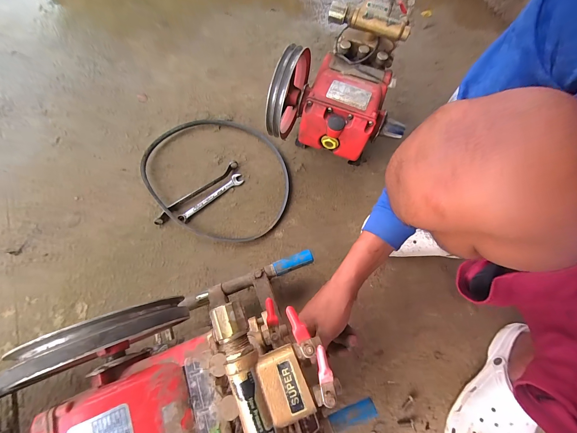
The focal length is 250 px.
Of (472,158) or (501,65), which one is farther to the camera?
(501,65)

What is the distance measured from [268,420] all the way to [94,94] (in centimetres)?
87.0

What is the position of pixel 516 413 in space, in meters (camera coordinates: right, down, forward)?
(0.389, 0.335, 0.422)

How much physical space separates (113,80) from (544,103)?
3.012 feet

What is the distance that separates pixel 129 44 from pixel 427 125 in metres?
0.920

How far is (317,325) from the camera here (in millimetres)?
368

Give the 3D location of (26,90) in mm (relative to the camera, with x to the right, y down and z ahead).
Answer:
(-724, -347, 687)

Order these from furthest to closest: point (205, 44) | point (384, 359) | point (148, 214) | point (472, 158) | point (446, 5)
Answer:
point (446, 5), point (205, 44), point (148, 214), point (384, 359), point (472, 158)

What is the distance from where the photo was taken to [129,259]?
548 mm

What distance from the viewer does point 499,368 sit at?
45.1 centimetres

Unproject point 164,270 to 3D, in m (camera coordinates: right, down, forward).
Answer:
(-0.271, 0.118, 0.541)

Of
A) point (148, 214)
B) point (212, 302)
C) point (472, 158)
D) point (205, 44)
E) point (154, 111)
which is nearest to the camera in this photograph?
point (472, 158)

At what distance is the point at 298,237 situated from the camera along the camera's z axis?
57.1 cm

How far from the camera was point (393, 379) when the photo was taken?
1.602 ft

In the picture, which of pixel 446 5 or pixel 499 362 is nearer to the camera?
pixel 499 362

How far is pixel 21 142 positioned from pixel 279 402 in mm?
876

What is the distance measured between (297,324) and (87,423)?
0.234 metres

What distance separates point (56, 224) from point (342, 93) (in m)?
0.694

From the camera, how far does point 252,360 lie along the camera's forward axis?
232 millimetres

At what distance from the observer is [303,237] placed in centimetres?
57.1

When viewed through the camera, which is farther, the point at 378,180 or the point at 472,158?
the point at 378,180

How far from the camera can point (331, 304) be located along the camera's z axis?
0.369 metres

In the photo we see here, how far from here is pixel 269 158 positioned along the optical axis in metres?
0.634
